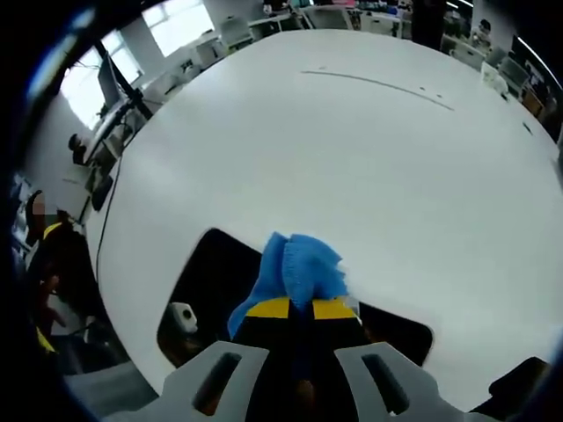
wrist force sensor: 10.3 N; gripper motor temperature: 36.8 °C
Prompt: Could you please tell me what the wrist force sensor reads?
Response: 10.3 N

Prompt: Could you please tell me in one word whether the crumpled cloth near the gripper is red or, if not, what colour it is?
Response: Blue

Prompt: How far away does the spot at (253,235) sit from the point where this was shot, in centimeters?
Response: 16.5 cm.

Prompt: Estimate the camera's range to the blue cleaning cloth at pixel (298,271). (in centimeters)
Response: 10.5 cm.

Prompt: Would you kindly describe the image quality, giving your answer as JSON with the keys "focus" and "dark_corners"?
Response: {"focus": "somewhat soft", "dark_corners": true}

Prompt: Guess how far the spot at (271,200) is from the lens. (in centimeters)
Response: 17.7 cm.

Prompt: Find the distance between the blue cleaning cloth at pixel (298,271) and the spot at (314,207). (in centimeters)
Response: 7.4 cm.

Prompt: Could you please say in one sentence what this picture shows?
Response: A gripper with grey and yellow parts is at a crumpled blue cloth over a dark, flat object on a large white table in an office-like room.

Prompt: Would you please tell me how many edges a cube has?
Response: Twelve edges

